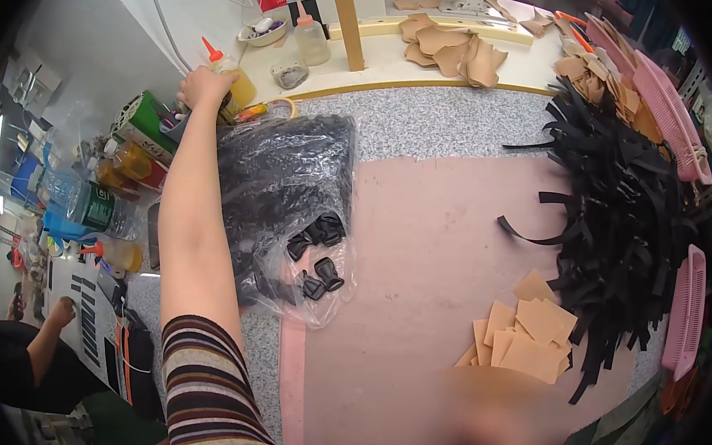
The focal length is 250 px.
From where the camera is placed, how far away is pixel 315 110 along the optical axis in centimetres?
44.4

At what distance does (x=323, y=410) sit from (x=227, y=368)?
0.709ft

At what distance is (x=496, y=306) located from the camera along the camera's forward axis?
0.301m

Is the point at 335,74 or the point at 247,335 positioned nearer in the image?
the point at 247,335

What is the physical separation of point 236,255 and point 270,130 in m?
0.200

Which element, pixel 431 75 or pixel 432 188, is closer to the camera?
pixel 432 188

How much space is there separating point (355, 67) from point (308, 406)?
593mm

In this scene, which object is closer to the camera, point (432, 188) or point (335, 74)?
point (432, 188)

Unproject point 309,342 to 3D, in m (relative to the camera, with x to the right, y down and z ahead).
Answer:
(-0.065, 0.169, 0.327)

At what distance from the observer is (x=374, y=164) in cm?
39.2

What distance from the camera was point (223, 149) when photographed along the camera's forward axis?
37.5 centimetres

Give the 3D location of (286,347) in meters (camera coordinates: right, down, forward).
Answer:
(-0.100, 0.180, 0.326)

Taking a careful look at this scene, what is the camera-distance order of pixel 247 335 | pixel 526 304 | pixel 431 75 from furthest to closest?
pixel 431 75 > pixel 247 335 > pixel 526 304

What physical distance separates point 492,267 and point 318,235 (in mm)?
257

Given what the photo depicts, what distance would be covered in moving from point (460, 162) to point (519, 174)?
0.110 meters

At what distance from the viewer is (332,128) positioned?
1.206 ft

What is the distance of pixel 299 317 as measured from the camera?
1.026 ft

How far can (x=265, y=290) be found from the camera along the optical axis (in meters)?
0.332

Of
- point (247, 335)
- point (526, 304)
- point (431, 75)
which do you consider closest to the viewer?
point (526, 304)

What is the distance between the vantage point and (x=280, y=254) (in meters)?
0.358

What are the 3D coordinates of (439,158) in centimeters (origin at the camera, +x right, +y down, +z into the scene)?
(13.5, -10.4, 38.4)

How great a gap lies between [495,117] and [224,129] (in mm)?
495

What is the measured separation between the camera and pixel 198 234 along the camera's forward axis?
0.701 ft
